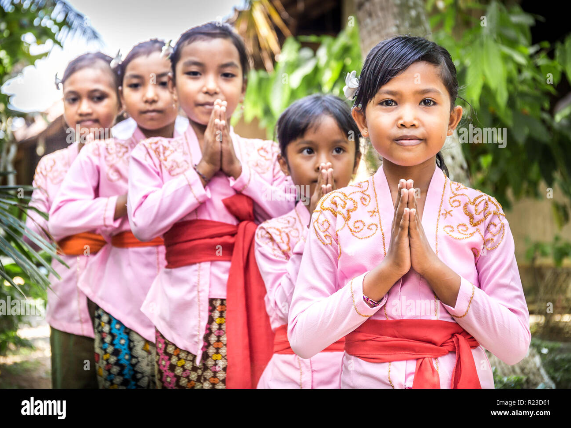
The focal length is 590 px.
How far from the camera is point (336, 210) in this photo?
164 cm

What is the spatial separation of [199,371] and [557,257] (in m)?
3.65

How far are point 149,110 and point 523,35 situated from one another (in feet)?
8.81

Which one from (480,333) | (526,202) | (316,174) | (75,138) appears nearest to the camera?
(480,333)

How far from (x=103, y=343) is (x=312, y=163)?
1.09 meters

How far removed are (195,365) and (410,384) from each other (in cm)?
84

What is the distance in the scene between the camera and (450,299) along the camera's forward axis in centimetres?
150

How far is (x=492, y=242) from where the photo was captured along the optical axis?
5.17ft

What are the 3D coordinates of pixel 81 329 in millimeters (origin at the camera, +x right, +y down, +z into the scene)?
(-842, 477, 2453)

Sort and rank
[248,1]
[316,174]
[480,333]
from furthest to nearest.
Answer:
[248,1] → [316,174] → [480,333]

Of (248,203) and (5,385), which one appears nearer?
(248,203)

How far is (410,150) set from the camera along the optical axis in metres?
1.59

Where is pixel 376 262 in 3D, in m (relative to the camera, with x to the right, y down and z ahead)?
(0.24, 0.13, 1.59)

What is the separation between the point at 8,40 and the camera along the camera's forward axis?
3.06m

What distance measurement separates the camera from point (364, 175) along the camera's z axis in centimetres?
216

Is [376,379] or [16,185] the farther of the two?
[16,185]

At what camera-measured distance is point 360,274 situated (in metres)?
1.60

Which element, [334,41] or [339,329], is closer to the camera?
[339,329]

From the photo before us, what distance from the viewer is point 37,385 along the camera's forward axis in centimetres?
432

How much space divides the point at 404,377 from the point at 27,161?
2574 millimetres

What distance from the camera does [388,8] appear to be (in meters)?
3.06

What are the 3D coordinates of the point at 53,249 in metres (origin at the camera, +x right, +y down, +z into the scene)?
(-0.86, 0.13, 2.20)
